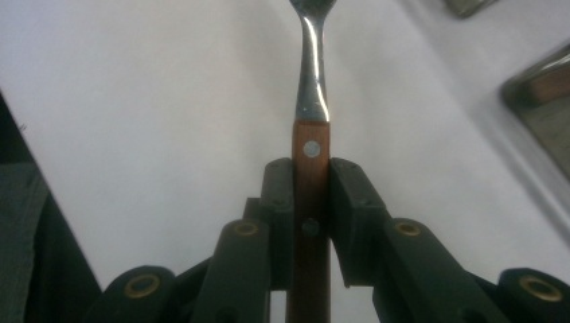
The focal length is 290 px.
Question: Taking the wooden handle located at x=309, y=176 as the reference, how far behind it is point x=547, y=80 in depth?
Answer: 0.057m.

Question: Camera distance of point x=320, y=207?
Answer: 0.086m.

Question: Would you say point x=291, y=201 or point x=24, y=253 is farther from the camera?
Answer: Point x=24, y=253.

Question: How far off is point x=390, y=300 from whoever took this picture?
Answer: 0.062m.

